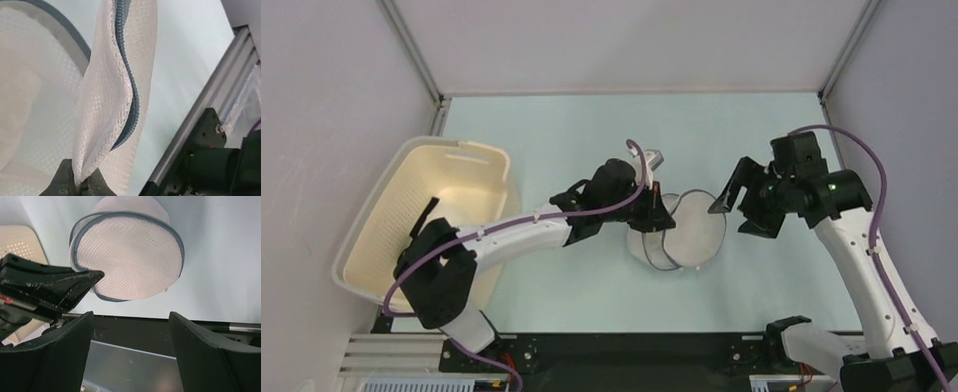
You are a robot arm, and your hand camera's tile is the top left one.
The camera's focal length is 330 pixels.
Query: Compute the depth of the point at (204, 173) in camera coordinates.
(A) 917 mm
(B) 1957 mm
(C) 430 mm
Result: (C) 430 mm
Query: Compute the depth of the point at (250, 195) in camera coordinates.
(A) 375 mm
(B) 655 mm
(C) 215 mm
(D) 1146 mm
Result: (A) 375 mm
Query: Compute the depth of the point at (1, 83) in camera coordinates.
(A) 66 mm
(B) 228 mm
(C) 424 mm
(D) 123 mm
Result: (B) 228 mm
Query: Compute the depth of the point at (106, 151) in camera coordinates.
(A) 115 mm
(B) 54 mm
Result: (A) 115 mm
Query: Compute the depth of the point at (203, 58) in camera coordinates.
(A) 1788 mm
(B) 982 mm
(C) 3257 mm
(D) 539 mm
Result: (D) 539 mm
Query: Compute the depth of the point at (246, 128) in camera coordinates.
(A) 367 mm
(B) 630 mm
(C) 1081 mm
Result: (B) 630 mm
